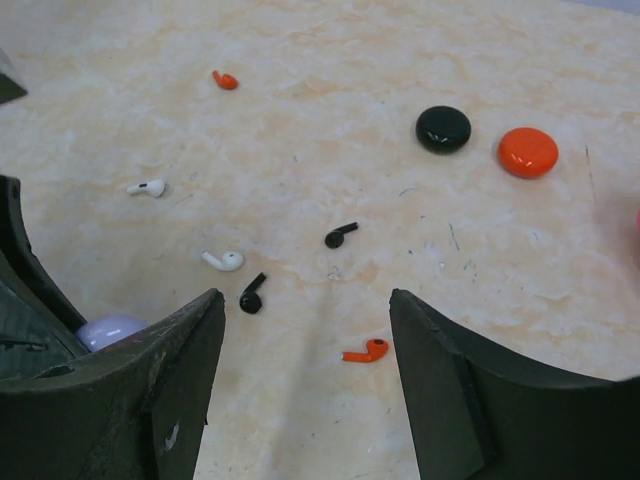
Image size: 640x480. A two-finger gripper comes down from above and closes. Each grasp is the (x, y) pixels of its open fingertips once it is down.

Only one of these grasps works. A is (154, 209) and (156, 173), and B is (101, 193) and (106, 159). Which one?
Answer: A

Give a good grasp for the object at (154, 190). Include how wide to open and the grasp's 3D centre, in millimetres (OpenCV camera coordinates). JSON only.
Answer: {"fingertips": [[144, 206], [150, 176]], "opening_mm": 32, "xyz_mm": [-147, -44, 333]}

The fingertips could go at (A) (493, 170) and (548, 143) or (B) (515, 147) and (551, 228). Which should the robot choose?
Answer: A

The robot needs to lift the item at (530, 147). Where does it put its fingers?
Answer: [[487, 139], [561, 177]]

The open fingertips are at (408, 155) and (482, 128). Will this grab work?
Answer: Yes

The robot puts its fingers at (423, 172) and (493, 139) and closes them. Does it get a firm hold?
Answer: No

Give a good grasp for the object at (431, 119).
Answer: [[404, 124], [478, 146]]

